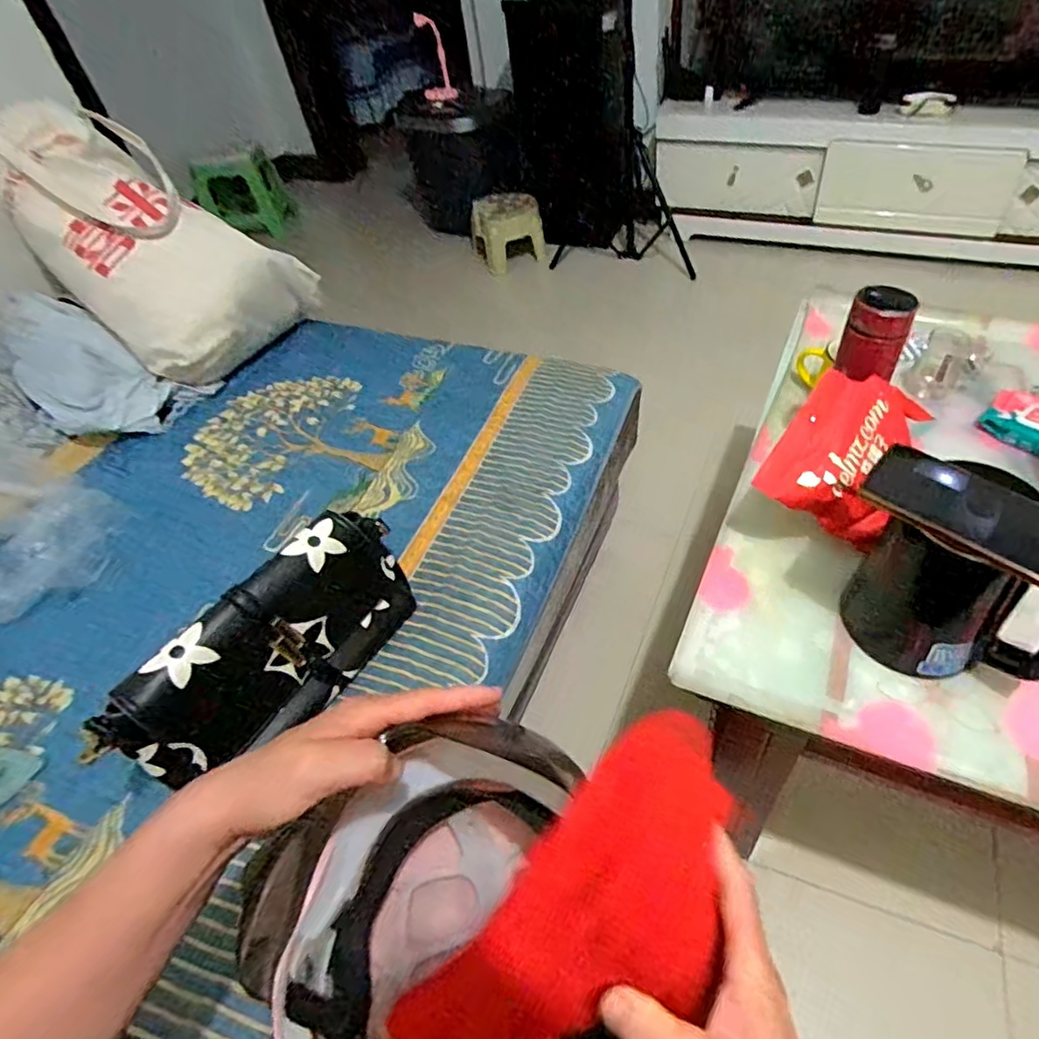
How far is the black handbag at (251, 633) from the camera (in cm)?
59.7
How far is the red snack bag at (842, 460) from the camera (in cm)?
63.8
